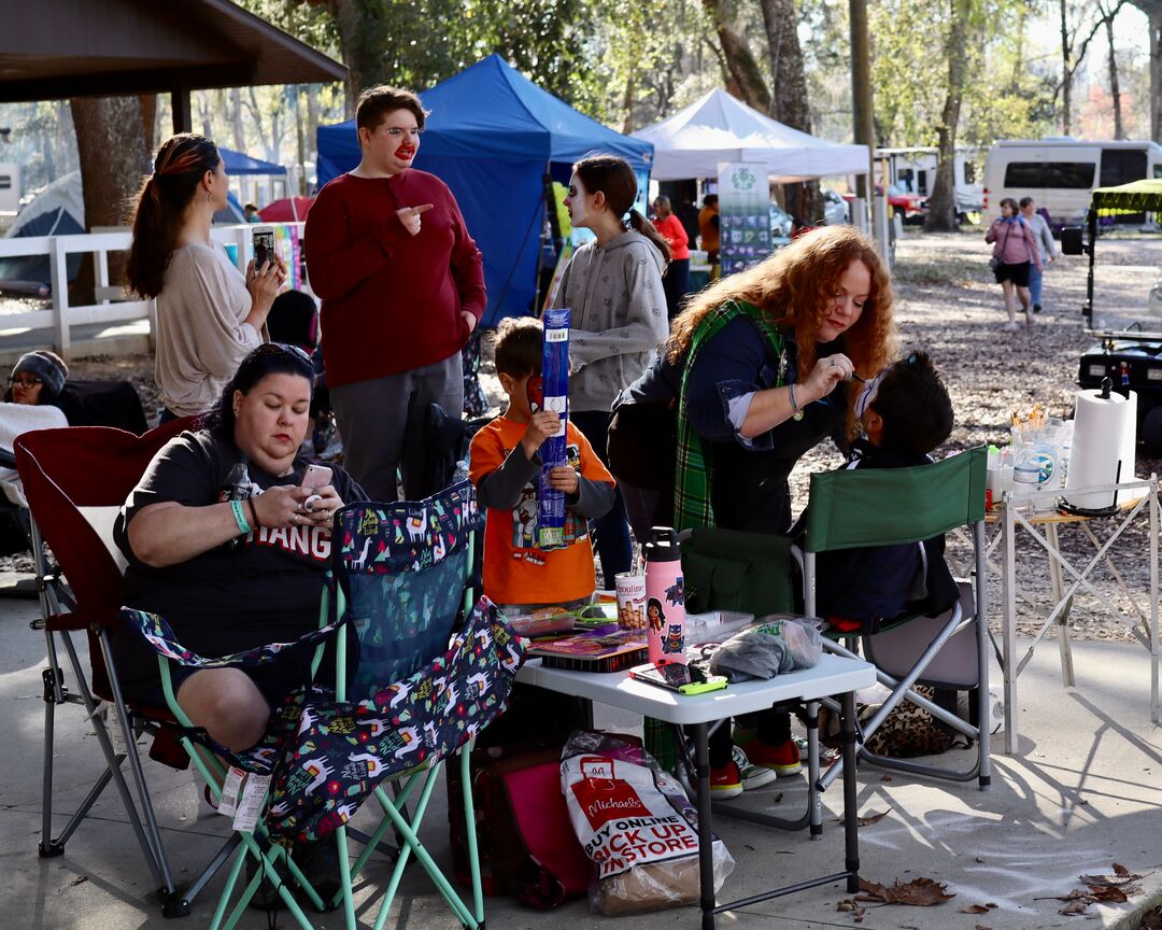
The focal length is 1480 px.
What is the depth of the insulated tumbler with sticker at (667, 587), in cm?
317.0
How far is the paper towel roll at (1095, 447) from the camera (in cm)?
441.0
